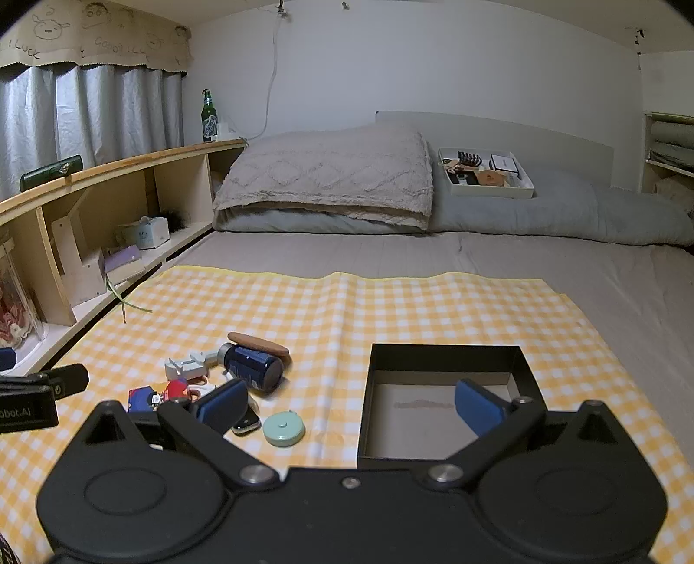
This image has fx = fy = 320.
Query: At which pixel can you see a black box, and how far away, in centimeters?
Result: (446, 361), 41 cm
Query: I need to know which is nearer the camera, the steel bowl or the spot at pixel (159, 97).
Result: This photo doesn't show any steel bowl.
